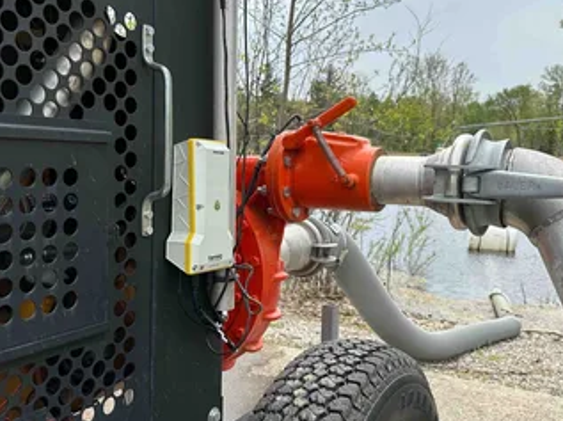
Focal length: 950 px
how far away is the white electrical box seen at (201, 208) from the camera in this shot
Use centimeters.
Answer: 178 centimetres.
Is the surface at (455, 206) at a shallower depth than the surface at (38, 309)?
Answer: Nope.
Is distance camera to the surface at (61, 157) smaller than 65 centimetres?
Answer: Nope.
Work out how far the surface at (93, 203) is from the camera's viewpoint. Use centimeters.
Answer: 162 centimetres.
